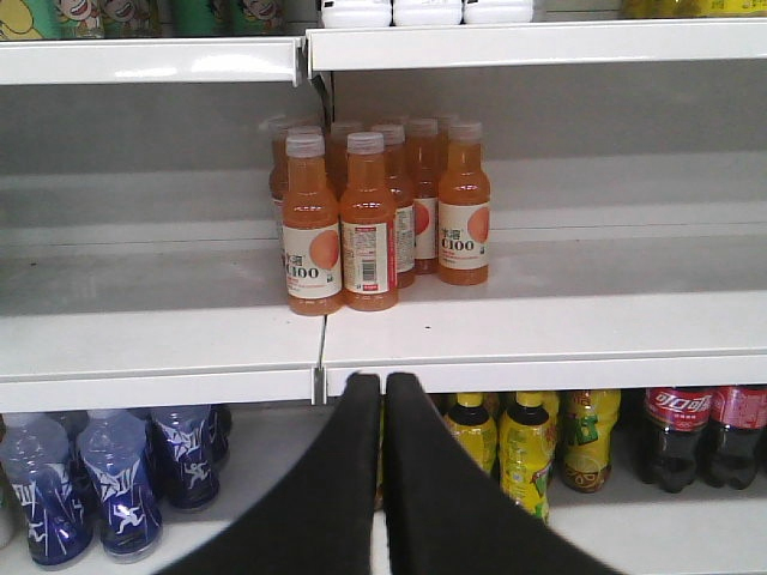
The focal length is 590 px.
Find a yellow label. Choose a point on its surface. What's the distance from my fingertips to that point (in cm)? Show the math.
Where the fingertips would meet: pixel (380, 418), depth ≈ 12.0 cm
Yellow label: pixel (525, 446), depth ≈ 68.5 cm
Ahead = object depth - fingertip depth = 68.5 - 12.0 = 56.5 cm
Right of the fingertips ≈ 16.8 cm
Down from the fingertips ≈ 17.3 cm
Distance = sqrt(ahead^2 + right^2 + down^2) = sqrt(56.5^2 + 16.8^2 + 17.3^2) = 61.4 cm
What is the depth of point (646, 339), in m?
0.603
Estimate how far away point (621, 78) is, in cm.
81.5
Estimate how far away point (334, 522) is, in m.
0.067
